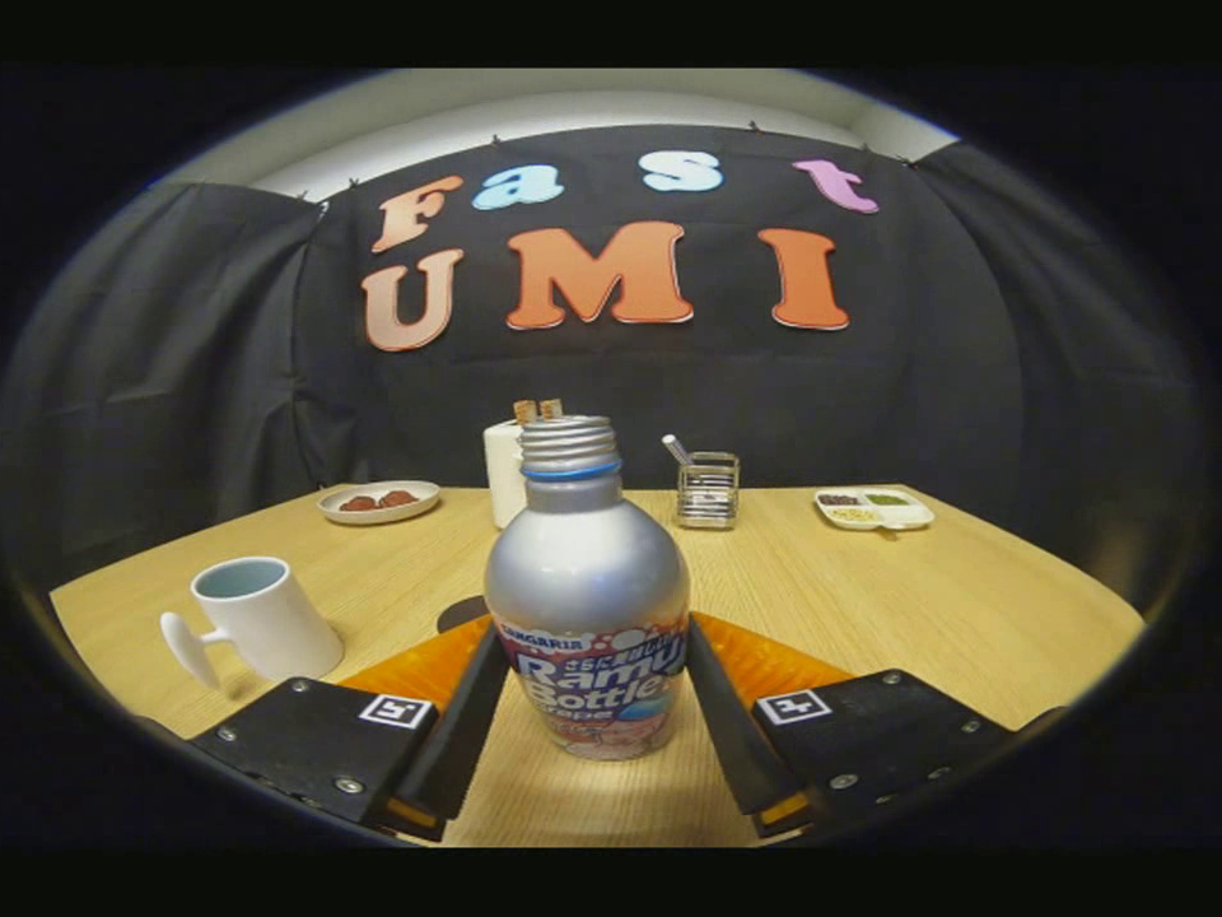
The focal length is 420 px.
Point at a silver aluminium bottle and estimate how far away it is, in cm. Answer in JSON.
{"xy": [587, 599], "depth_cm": 10.1}
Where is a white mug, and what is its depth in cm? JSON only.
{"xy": [260, 620], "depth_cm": 15.0}
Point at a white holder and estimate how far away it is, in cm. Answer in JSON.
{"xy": [504, 474], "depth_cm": 49.8}
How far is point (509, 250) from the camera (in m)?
0.686
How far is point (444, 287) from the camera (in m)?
0.730
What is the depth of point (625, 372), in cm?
72.8
